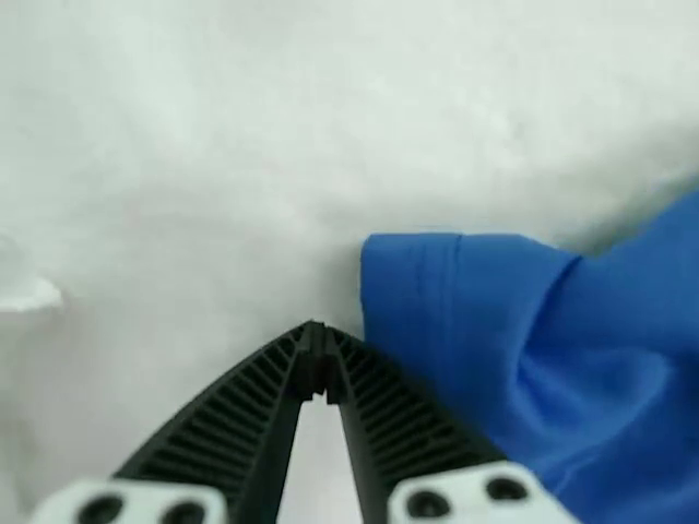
- Tell me how far into the scene pixel (346, 287) sits, measured from the camera.
- Somewhere near 12.8 centimetres.
- What's the z-distance of pixel (241, 226) from the camera?
- About 12.4 centimetres.
- How far apart, point to point, are the blue shirt seen at (524, 338) and pixel (471, 26)?
- roughly 7.3 centimetres
- Find the depth of the blue shirt seen at (524, 338).
- It's about 12.0 centimetres away.
